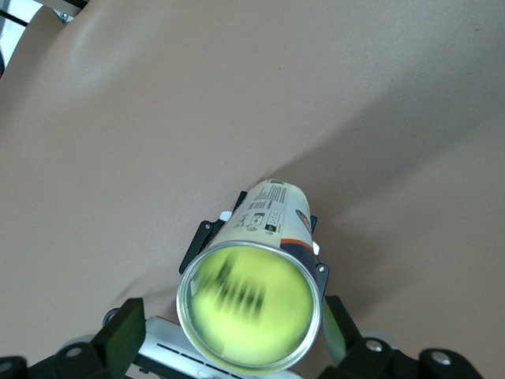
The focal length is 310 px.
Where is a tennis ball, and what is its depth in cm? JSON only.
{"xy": [251, 305], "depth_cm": 17.9}
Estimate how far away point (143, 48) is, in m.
0.359
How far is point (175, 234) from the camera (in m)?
0.398
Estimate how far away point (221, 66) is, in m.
0.343
